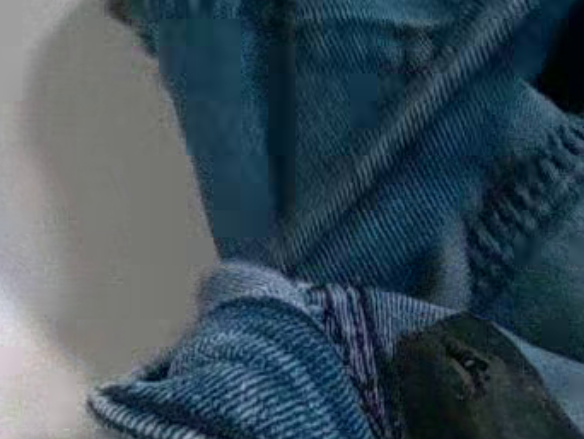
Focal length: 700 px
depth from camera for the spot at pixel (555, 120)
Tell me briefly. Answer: Looks like 11.1 centimetres.
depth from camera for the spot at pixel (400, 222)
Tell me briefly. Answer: Looks like 10.7 centimetres.
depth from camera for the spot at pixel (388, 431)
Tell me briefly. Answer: Looks like 8.4 centimetres.
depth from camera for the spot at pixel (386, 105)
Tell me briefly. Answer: Looks like 10.5 centimetres.
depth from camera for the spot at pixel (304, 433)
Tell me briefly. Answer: Looks like 6.8 centimetres.
